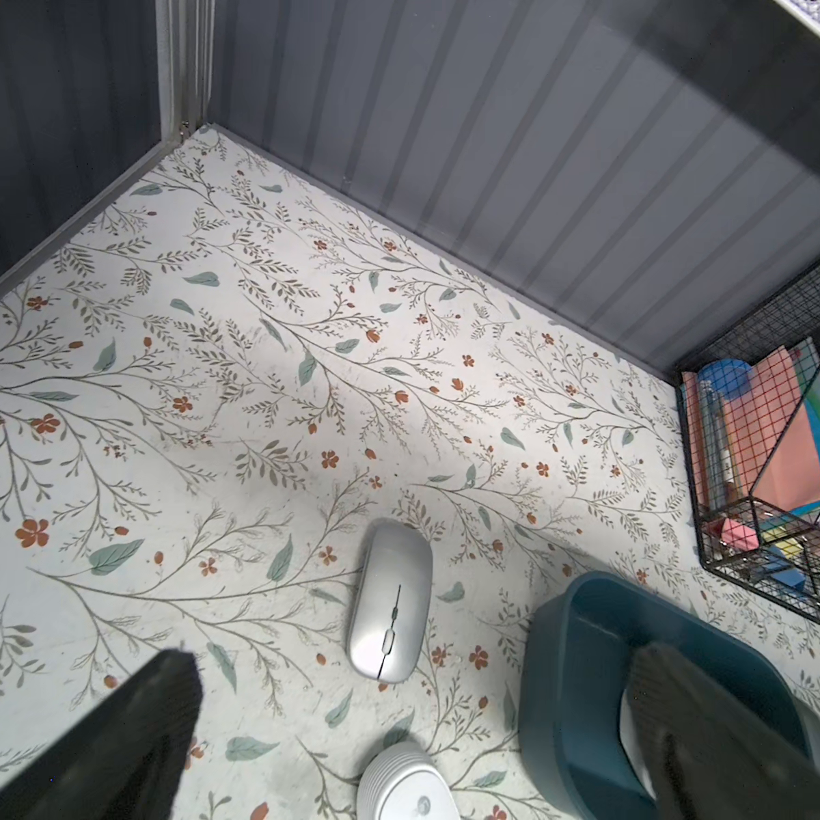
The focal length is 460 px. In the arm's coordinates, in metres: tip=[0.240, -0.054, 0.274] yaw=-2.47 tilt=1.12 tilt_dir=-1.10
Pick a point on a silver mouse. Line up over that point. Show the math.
Silver mouse: pixel (389, 598)
Where the gripper would land: (254, 727)
Offset right in the picture ≈ 0.080 m
Offset up in the picture ≈ 0.077 m
Picture right, in the arm's axes = (cos(yaw), sin(yaw)) = (cos(-2.47), sin(-2.47)) = (-0.783, -0.622)
Picture up, in the arm's axes = (-sin(yaw), cos(yaw)) = (0.622, -0.783)
Move = offset right × picture right + offset up × picture up = 0.080 × (-0.783, -0.622) + 0.077 × (0.622, -0.783) = (-0.015, -0.110) m
Target = tip + move = (0.240, -0.054) + (-0.015, -0.110) = (0.225, -0.164) m
Distance to move = √((-0.015)² + (-0.110)²) = 0.111 m
Lined up before the move (within 0.02 m)? 0.111 ≥ 0.02, so no
